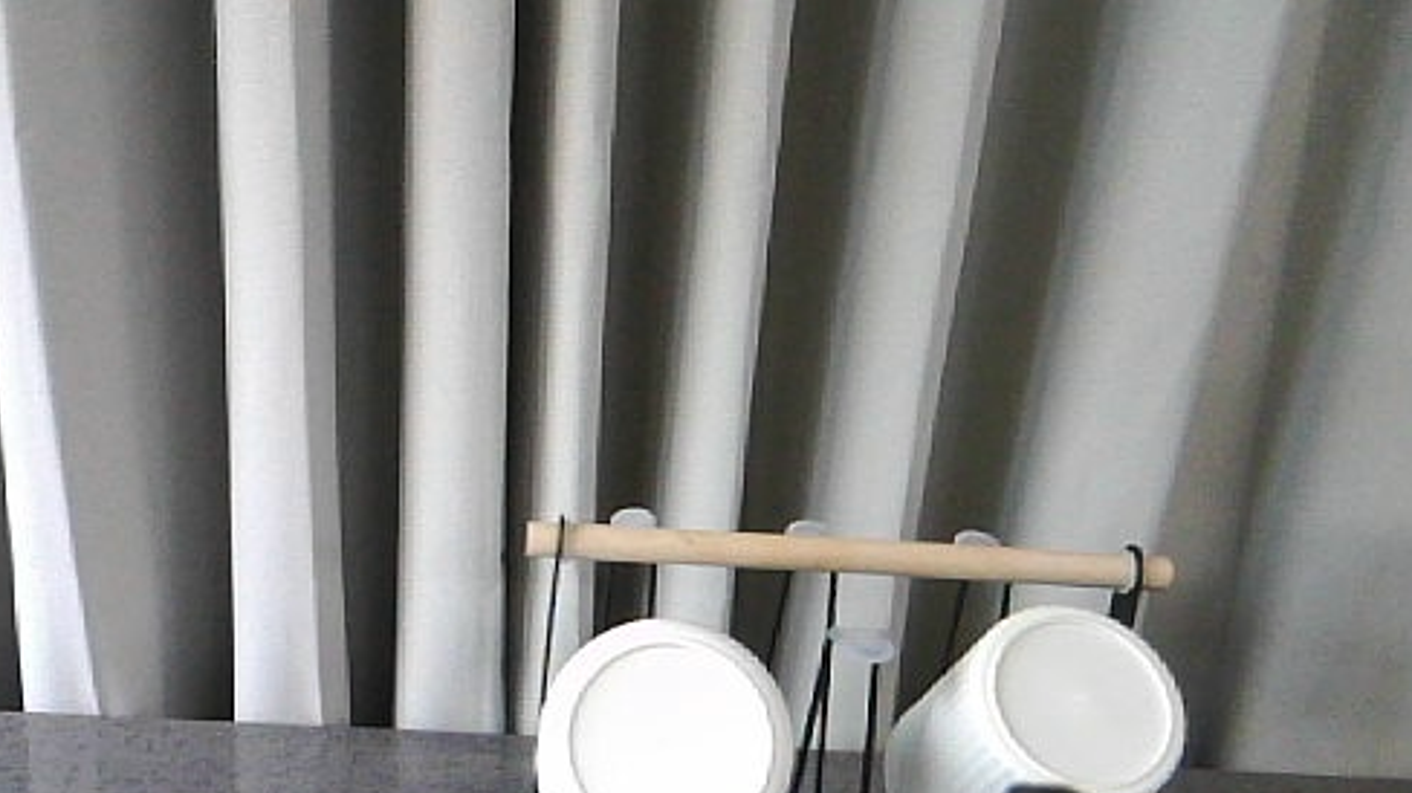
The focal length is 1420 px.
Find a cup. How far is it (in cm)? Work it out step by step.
Pixel: (1060, 698)
Edges: (886, 759), (1185, 726)
Span in pixels = √((1185 - 886)² + (759 - 726)²) = 301 px
Physical span ≈ 11.0 cm
Depth = focal length × physical span / span in pixels = 1420 × 11.0 / 301 = 51.9 cm
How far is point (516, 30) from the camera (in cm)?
59.9
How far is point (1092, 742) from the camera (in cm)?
48.1
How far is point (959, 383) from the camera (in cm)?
68.6
